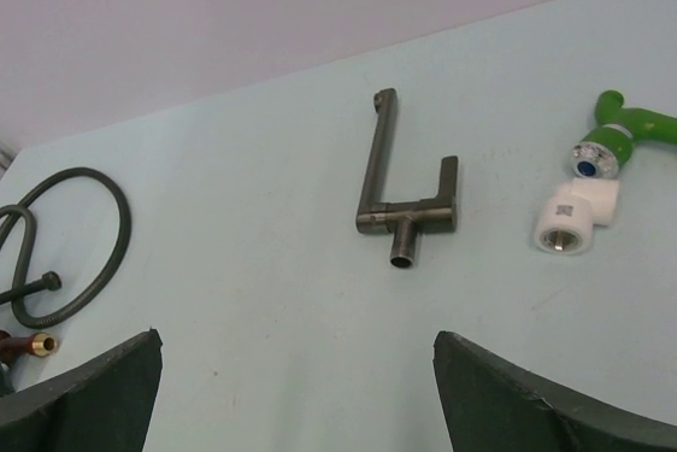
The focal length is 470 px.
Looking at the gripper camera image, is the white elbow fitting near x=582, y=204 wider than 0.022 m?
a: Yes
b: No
a
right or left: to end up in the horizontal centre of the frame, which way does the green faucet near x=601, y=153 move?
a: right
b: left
b
